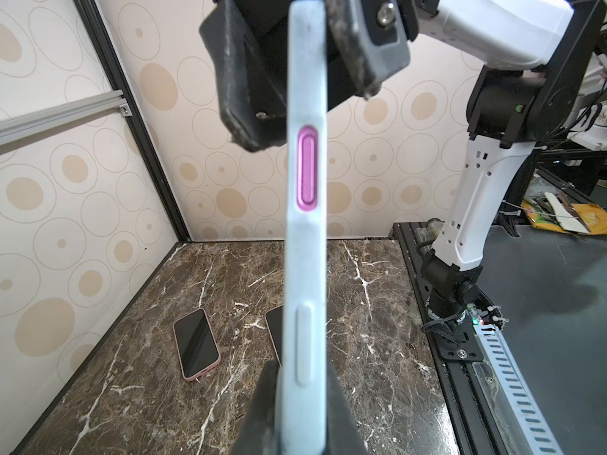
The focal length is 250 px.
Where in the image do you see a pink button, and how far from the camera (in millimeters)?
(307, 169), 66 millimeters

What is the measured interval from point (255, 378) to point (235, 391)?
1.53 inches

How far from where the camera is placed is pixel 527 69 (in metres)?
0.294

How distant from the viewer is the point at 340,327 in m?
0.541

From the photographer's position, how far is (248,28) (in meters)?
0.123

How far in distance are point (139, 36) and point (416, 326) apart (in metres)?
0.893

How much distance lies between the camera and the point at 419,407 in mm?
414

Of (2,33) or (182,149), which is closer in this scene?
(2,33)

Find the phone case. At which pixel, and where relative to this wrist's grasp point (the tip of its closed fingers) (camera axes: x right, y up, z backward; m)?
[305,243], offset (0.004, 0.047, 0.031)

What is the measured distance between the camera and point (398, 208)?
0.776 meters

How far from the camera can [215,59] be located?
9.6cm

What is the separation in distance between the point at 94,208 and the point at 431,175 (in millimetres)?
875

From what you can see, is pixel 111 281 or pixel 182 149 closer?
pixel 111 281

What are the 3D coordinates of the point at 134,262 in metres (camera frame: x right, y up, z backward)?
(-0.487, -0.093, -0.719)

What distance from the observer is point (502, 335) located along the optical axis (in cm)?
48.8

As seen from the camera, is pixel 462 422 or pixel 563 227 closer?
pixel 462 422

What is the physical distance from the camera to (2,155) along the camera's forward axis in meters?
0.437

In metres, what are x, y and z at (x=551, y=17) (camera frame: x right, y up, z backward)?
(0.250, 0.198, -0.264)

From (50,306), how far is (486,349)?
0.858 m
